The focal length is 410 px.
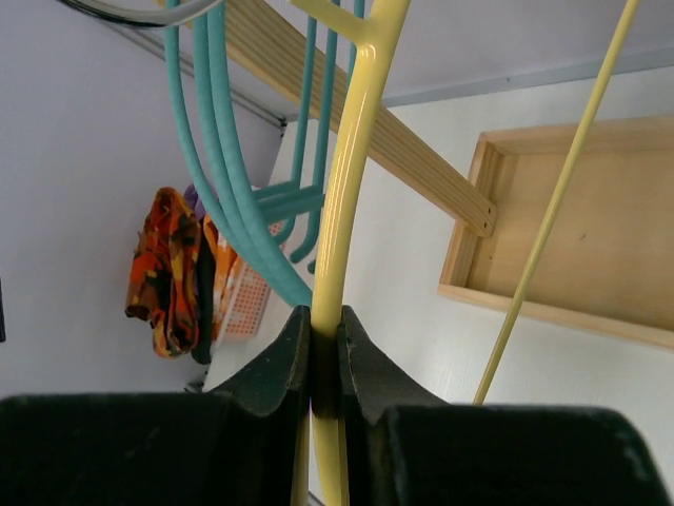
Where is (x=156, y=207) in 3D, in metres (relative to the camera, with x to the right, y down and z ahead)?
(-0.348, -0.095, 0.793)

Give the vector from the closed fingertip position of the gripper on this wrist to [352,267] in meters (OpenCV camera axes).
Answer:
(0.031, -0.001, 0.598)

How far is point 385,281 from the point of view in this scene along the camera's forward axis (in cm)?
68.3

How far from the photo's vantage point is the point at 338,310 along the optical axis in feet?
0.391

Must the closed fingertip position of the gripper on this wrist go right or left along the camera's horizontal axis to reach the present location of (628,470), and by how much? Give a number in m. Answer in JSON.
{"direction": "right", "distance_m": 0.025}

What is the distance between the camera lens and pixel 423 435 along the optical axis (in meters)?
0.032

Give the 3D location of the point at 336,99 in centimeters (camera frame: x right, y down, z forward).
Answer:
(0.0, -13.5, 35.4)

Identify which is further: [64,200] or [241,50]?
[64,200]

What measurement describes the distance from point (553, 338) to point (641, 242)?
142 millimetres

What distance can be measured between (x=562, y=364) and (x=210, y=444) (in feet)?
1.714

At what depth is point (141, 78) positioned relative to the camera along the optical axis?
0.870 meters

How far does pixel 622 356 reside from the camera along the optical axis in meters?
0.434

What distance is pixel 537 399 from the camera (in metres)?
0.479

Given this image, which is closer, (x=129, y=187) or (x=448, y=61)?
(x=448, y=61)

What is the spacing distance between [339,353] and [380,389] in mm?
26

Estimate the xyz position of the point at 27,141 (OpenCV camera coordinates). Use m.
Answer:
(-0.576, -0.214, 0.759)

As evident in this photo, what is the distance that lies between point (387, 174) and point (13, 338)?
0.788m

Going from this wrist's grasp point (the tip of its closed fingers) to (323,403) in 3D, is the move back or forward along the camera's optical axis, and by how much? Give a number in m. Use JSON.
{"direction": "back", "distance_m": 0.033}

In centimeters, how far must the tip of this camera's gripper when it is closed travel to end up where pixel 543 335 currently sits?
43.4

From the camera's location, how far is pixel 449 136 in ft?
2.213

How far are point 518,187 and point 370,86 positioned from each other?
0.520 m

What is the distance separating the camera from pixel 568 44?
530mm

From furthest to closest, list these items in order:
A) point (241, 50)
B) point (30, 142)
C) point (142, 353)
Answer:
point (142, 353) → point (30, 142) → point (241, 50)

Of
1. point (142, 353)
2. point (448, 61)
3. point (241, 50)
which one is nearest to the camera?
point (241, 50)

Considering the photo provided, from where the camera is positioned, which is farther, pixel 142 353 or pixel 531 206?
pixel 142 353

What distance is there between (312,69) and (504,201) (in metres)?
0.363

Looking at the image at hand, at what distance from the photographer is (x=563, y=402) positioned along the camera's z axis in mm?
460
